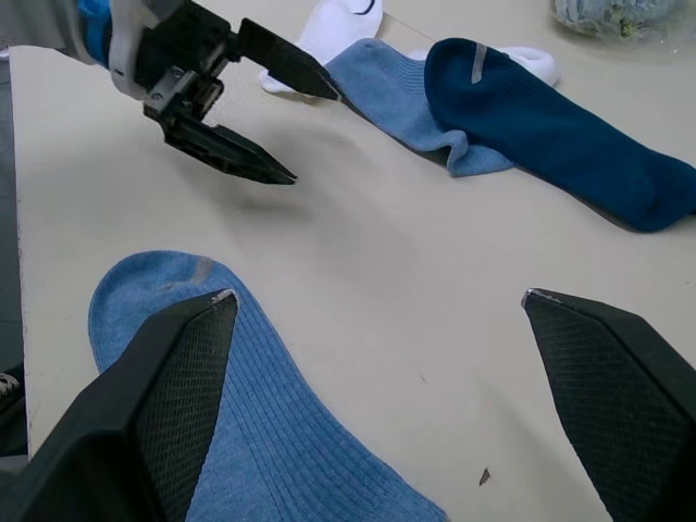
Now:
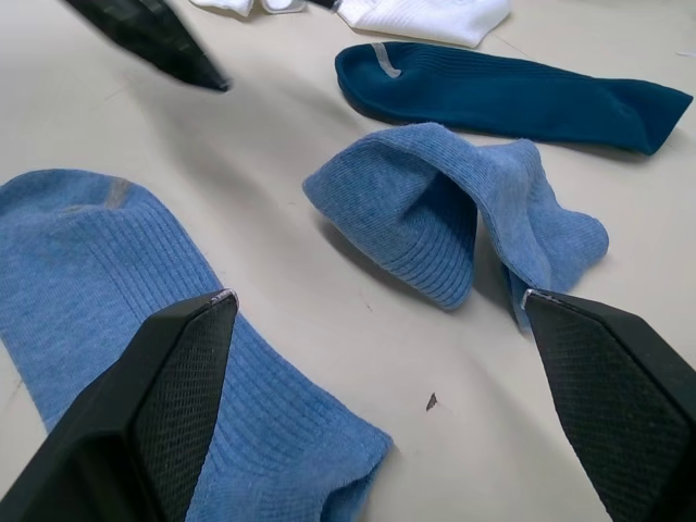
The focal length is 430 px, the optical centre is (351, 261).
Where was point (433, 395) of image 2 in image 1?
[486, 470]
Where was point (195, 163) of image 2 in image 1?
[267, 240]
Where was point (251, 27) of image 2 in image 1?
[316, 110]
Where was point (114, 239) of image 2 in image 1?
hidden
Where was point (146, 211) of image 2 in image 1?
[226, 287]
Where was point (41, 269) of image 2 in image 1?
hidden
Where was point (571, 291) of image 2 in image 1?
hidden
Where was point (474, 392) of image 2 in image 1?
[527, 468]
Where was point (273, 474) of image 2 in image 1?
out of view
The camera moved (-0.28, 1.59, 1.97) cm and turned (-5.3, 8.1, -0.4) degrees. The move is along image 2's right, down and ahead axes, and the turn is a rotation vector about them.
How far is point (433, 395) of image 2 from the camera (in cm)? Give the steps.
In image 1: (486, 470)
Lens distortion: small
Without the rotation = (486, 470) rotated by (5.3, -8.1, 0.4) degrees = (417, 418)
Shift in y = 418 - 395 = 23 px
Pixels from centre = 418 - 261 = 157 px
Depth = (focal length · move down - pixels from centre · move ahead) / shift = (430 · 1.59 - 157 · 1.97) / 23 = (683.7 - 309.29) / 23 = 374.41 / 23 = 16.3 cm
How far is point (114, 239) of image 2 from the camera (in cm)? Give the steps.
In image 1: hidden, so can't triangulate
Depth ≈ 18.6 cm
